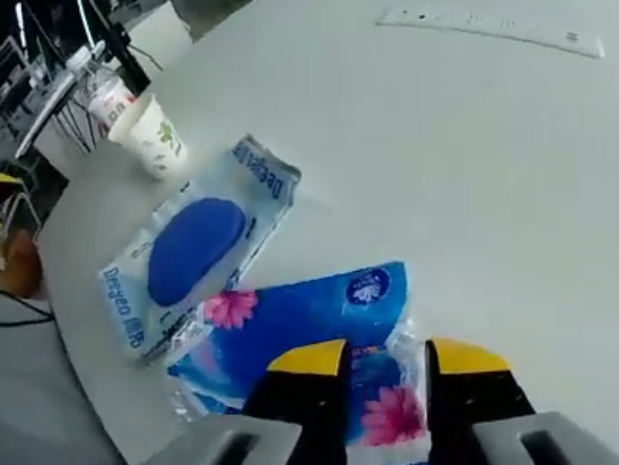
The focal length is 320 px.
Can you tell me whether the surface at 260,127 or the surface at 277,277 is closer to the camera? the surface at 277,277
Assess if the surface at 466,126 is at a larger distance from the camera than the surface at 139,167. no
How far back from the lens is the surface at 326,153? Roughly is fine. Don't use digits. ten inches
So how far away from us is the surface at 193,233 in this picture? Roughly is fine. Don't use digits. ten inches
